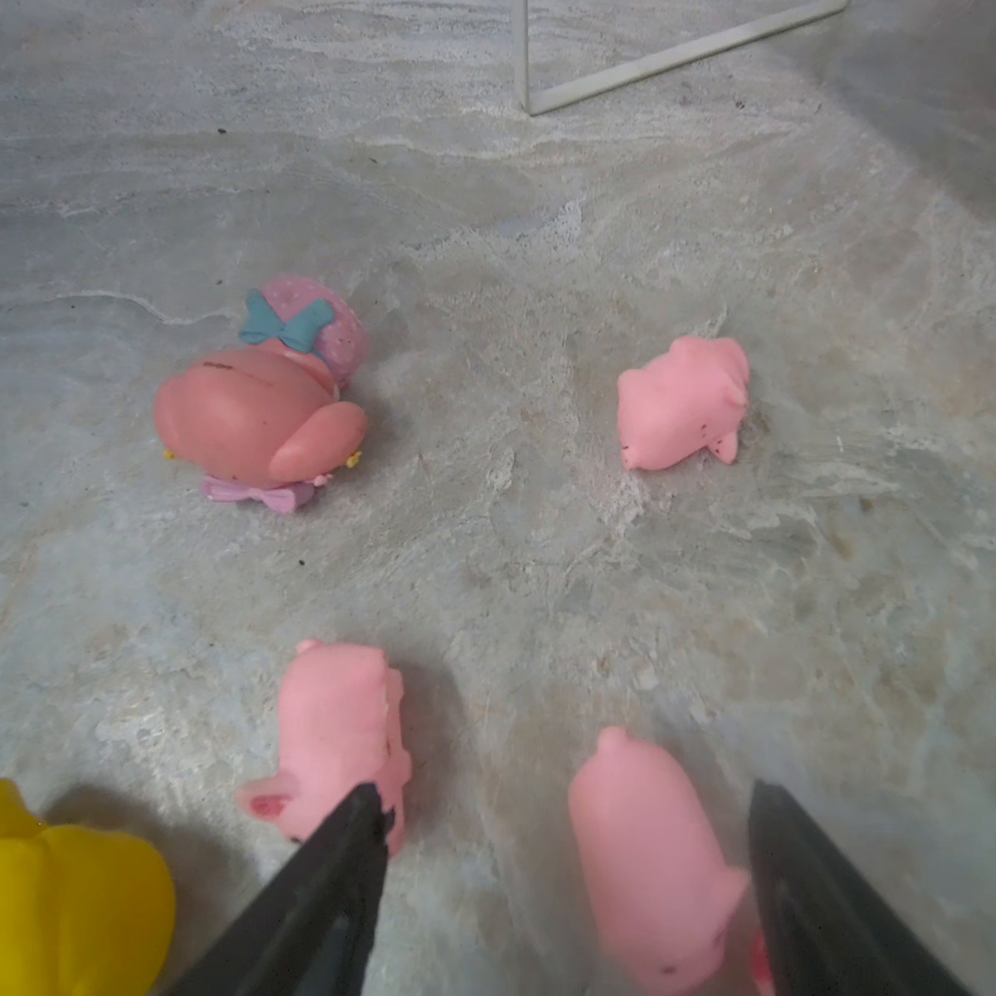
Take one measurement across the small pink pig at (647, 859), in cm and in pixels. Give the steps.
True size ≈ 2.9 cm
Endpoints: (589, 895), (709, 822)
Size in the image = sqrt((709 - 589)^2 + (895 - 822)^2) = 140 px
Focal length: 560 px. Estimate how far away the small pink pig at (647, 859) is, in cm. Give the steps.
Depth = focal length * true size / size in the image = 560 * 2.9 / 140 = 11.6 cm
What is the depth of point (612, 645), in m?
0.157
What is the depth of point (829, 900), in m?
0.068
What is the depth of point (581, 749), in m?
0.145
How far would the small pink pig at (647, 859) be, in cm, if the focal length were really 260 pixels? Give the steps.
Depth = focal length * true size / size in the image = 260 * 2.9 / 140 = 5.4 cm
